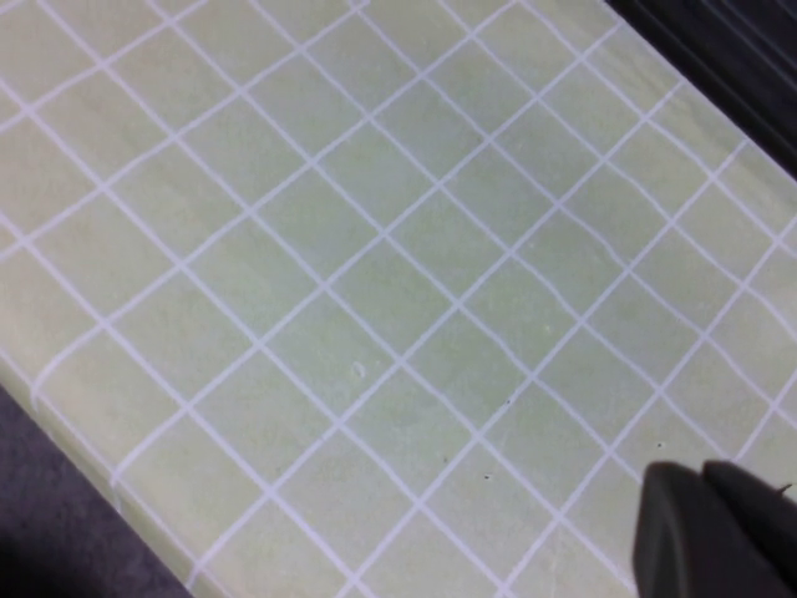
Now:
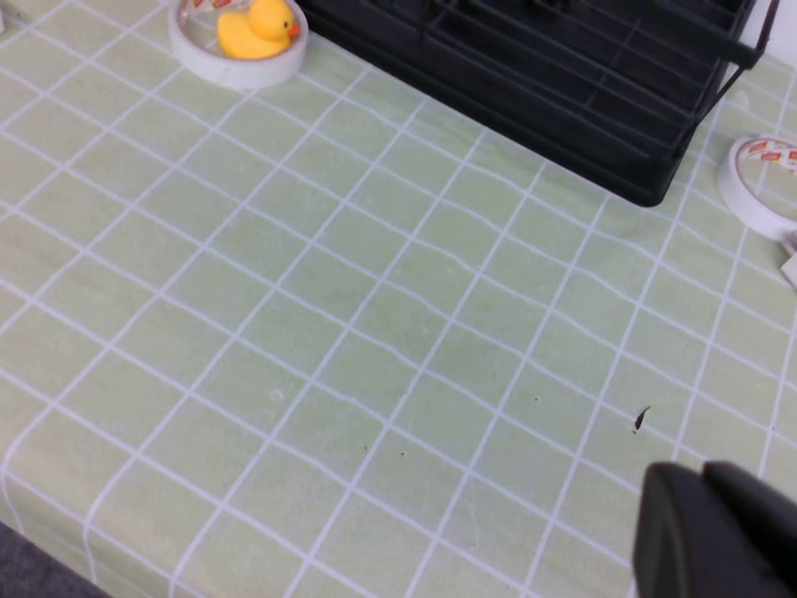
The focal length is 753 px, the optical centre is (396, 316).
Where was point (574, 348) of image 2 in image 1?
[720, 390]
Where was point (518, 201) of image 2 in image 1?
[700, 184]
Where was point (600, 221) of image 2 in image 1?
[792, 233]
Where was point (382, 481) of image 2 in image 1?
[457, 505]
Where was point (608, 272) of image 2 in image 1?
[785, 301]
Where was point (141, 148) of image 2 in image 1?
[264, 17]
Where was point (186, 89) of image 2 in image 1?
out of view
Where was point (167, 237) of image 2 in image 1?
[273, 141]
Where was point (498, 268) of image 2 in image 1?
[653, 267]
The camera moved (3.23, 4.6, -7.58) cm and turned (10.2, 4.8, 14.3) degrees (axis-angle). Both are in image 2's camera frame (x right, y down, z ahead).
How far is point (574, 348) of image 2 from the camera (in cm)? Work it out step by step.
In image 1: (720, 390)
Lens distortion: small
Without the rotation = (720, 390) rotated by (-10.2, -4.8, -14.3) degrees = (679, 448)
Parallax in x = 679 - 574 = 105 px
Pixels from centre = 679 - 396 = 283 px
Depth = (focal length × move right - pixels from centre × move ahead) / parallax = (753 × 3.23 - 283 × (-7.58)) / 105 = (2432.19 - (-2145.14)) / 105 = 4577.33 / 105 = 43.6 cm
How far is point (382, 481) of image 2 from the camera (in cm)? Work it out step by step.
In image 1: (457, 505)
Lens distortion: small
Without the rotation = (457, 505) rotated by (-10.2, -4.8, -14.3) degrees = (461, 638)
Parallax in y = 638 - 481 = 157 px
Pixels from centre = 638 - 316 = 322 px
Depth = (focal length × move down - pixels from centre × move ahead) / parallax = (753 × 4.6 - 322 × (-7.58)) / 157 = (3463.8 - (-2440.76)) / 157 = 5904.56 / 157 = 37.6 cm
